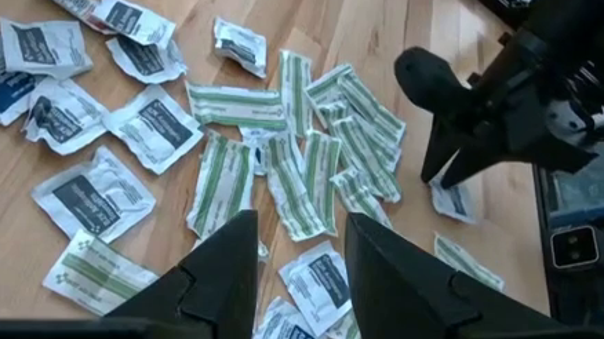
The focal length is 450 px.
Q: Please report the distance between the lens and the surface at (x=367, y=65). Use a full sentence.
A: From the look of it, the surface at (x=367, y=65) is 47.9 centimeters from the camera.
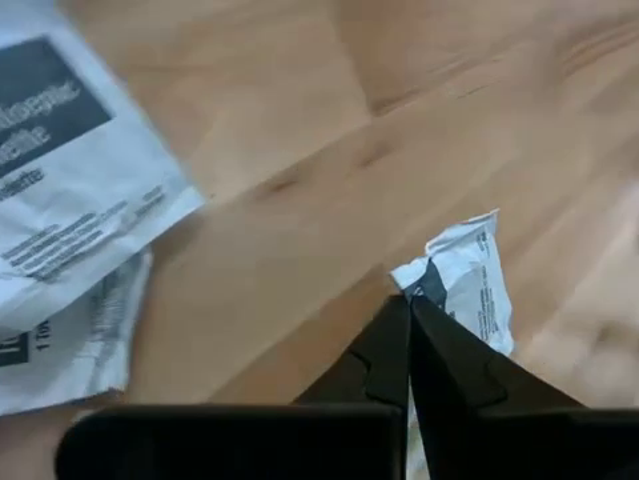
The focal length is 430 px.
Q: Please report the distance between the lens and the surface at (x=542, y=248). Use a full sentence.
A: From the look of it, the surface at (x=542, y=248) is 20.5 centimeters from the camera.
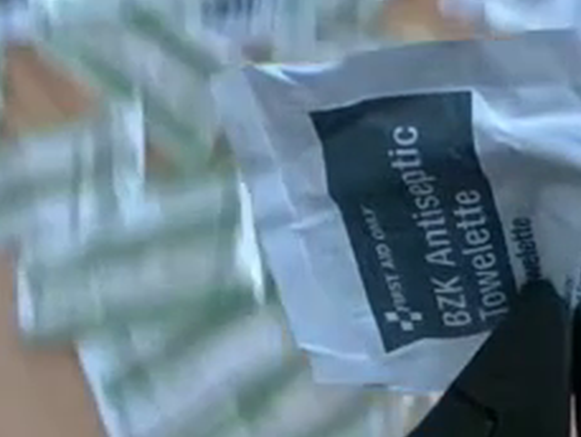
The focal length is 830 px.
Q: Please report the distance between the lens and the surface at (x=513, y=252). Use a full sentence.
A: From the look of it, the surface at (x=513, y=252) is 9.8 centimeters from the camera.
